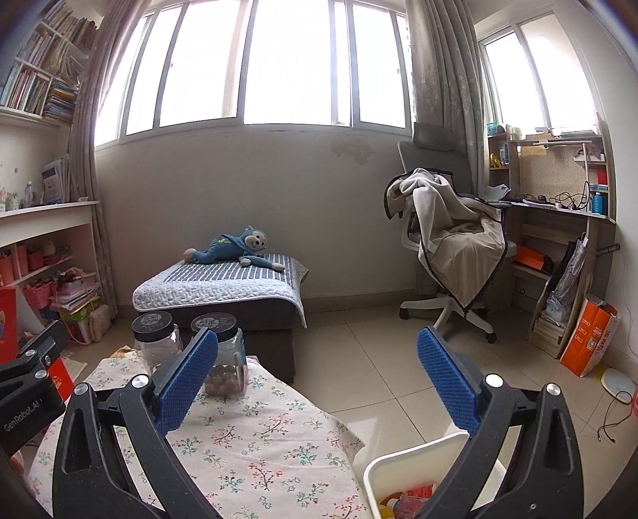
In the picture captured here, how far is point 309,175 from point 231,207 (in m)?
0.436

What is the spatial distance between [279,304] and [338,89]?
4.151ft

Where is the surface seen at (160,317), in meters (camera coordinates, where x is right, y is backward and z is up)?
(-0.318, -0.413, -0.112)

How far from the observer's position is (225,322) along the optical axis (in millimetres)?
433

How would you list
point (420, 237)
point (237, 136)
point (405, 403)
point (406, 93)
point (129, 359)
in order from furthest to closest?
point (406, 93), point (237, 136), point (420, 237), point (405, 403), point (129, 359)

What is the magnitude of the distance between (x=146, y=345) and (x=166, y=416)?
407 millimetres

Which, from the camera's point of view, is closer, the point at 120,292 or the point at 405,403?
the point at 405,403

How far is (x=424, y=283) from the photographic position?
56.51 inches

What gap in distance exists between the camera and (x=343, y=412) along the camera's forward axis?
0.679 m

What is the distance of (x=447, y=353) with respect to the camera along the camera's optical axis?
0.089 meters

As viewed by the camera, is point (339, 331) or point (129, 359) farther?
point (339, 331)

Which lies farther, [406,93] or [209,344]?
[406,93]

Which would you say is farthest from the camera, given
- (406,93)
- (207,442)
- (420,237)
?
(406,93)

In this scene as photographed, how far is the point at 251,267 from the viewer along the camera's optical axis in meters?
0.893

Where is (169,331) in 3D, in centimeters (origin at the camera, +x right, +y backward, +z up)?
(-28.0, -38.6, -13.2)

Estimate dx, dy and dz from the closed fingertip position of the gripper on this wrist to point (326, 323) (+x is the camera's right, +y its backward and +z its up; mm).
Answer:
(37, -1143, -291)

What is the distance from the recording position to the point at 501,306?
50.12 inches

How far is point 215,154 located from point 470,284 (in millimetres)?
1328

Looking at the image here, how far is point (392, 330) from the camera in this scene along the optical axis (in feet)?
3.854

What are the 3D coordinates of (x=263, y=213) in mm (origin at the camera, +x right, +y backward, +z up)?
(-288, -1236, 245)

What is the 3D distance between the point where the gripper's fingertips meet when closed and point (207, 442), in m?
0.373

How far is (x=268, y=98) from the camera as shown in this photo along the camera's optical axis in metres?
1.133

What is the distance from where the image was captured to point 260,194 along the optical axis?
1.210 metres

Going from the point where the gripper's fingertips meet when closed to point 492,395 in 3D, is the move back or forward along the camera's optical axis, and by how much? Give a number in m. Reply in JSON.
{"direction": "back", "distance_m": 0.071}

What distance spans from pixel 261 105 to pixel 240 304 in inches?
42.74

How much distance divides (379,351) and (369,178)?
0.908 m

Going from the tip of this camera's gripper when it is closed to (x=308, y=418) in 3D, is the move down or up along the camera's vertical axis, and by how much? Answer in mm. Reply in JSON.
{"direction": "down", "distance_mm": 251}
